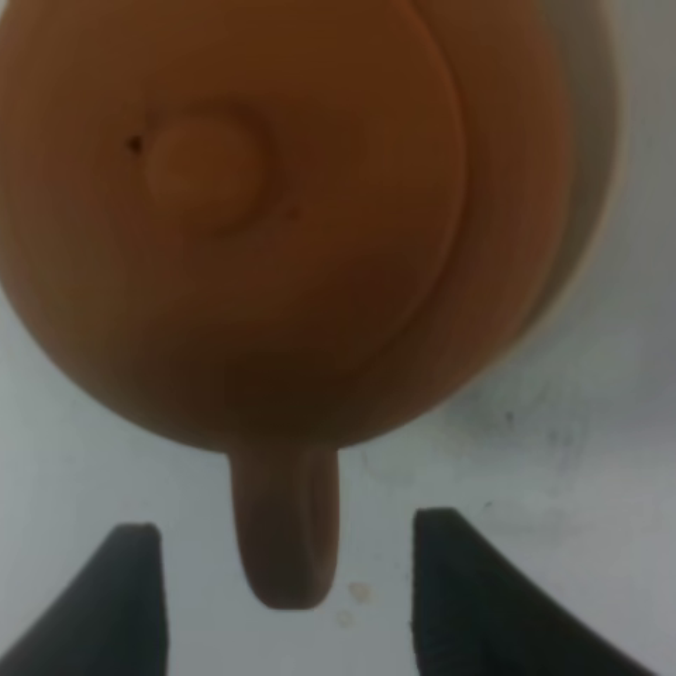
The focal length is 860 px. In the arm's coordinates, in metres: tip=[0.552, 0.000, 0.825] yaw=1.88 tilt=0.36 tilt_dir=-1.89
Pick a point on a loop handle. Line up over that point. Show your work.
Loop handle: at (288, 528)
Going straight down, the gripper lands at: (277, 534)
Gap right in the picture ≈ 0.001 m
Gap up in the picture ≈ 0.001 m
Picture right, in the arm's axes = (cos(yaw), sin(yaw)) = (cos(1.88), sin(1.88)) = (-0.304, 0.953)
Picture up, in the arm's axes = (-sin(yaw), cos(yaw)) = (-0.953, -0.304)
Move = gap right × picture right + gap up × picture up = 0.001 × (-0.304, 0.953) + 0.001 × (-0.953, -0.304) = (-0.001, 0.001) m
Target = tip + move = (0.552, 0.000) + (-0.001, 0.001) = (0.551, 0.001) m
Distance to move = √((-0.001)² + 0.001²) = 0.001 m
Lined up to begin with (within 0.02 m)? 0.001 < 0.02, so yes
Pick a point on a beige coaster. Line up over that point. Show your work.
Beige coaster: at (595, 185)
Going straight down, the gripper lands at: (277, 534)
Gap right in the picture ≈ 0.045 m
Gap up in the picture ≈ 0.051 m
Picture right, in the arm's axes = (cos(yaw), sin(yaw)) = (cos(1.88), sin(1.88)) = (-0.304, 0.953)
Picture up, in the arm's axes = (-sin(yaw), cos(yaw)) = (-0.953, -0.304)
Move = gap right × picture right + gap up × picture up = 0.045 × (-0.304, 0.953) + 0.051 × (-0.953, -0.304) = (-0.062, 0.027) m
Target = tip + move = (0.552, 0.000) + (-0.062, 0.027) = (0.490, 0.027) m
Distance to move = √((-0.062)² + 0.027²) = 0.068 m
Lined up to begin with (within 0.02 m)? 0.068 ≥ 0.02, so no
